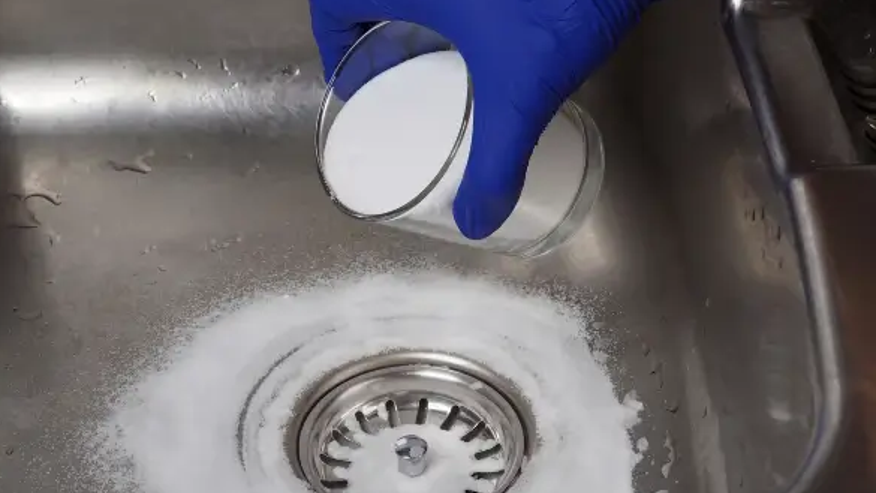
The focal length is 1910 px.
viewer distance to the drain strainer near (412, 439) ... 72 cm
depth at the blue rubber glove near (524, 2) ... 65 cm
